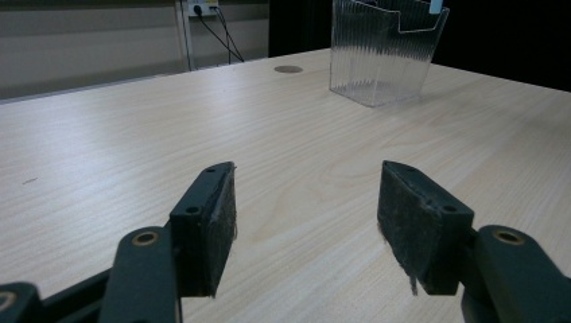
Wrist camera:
Input: Can you estimate how far the point at (512, 176) is from the container @ (387, 51)? Give it in centimetres.
Output: About 16.8 cm, straight-line.
Input: Camera distance of the container @ (387, 51)? Give it in centimetres.
Output: It's roughly 31.1 cm from the lens.
Input: Would you say the point at (412, 72) sits under 20 cm away from the camera?
Output: Nope
Input: Depth of the point at (271, 69) from the viewer? Give it in centimetres.
Output: 48.4 cm, roughly.
Input: Looking at this photo, is the point at (558, 136) or the point at (41, 82) farther from where the picture was taken?
Output: Looks like the point at (41, 82).
Input: Which has the lower depth value, the point at (512, 176) or the point at (148, 250)?
Output: Looks like the point at (148, 250).
Input: how far away is the point at (279, 283) from the camera in this shot
Give it in centimetres.
Output: Roughly 14.6 cm from the viewpoint.
